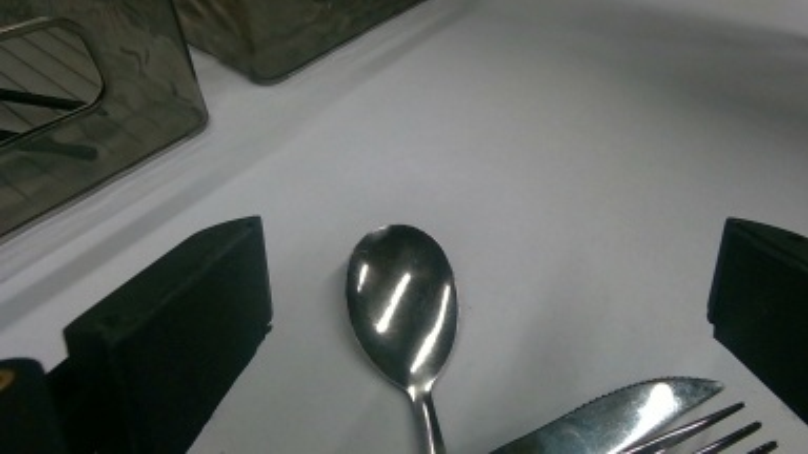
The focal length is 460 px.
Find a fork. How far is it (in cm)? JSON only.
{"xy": [687, 429], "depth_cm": 13.2}
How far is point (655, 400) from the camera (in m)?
0.138
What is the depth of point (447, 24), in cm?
28.4
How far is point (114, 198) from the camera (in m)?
0.168
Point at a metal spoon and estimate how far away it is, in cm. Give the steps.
Position in the image: (402, 301)
Edge pixels: (358, 339), (453, 339)
Span in the image = 453 - 358 = 95 px
Physical span ~ 2.9 cm
Distance = focal length * physical span / span in the image = 460 * 2.9 / 95 = 14.0 cm
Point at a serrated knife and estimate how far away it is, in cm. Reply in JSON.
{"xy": [619, 413], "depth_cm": 13.3}
